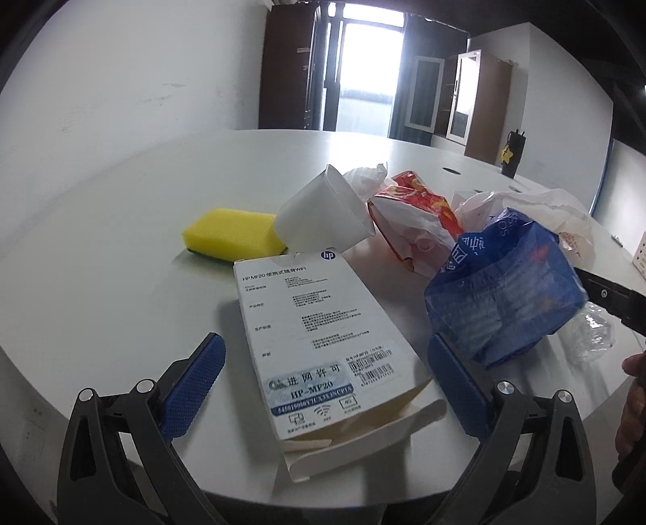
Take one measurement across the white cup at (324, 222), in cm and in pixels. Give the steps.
Real size ≈ 5.8 cm
Edge pixels: (297, 192), (348, 248)
Apparent size = √((348 − 297)² + (248 − 192)²) = 76 px
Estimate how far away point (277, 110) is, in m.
2.022
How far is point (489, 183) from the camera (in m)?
0.617
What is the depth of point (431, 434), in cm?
10.5
